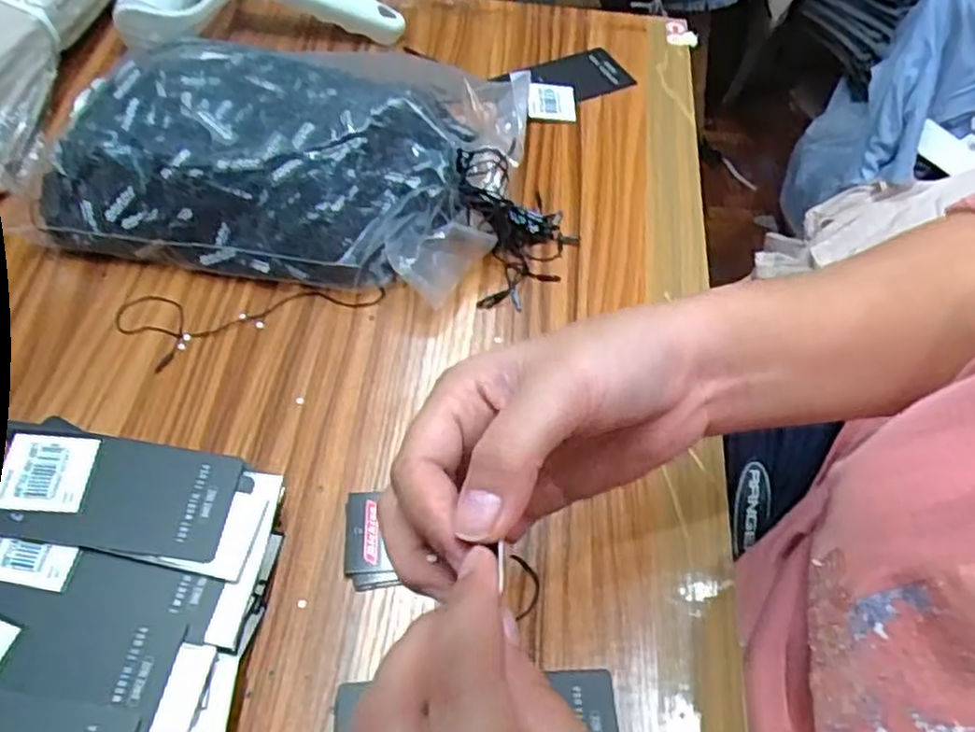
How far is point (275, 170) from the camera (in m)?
0.40
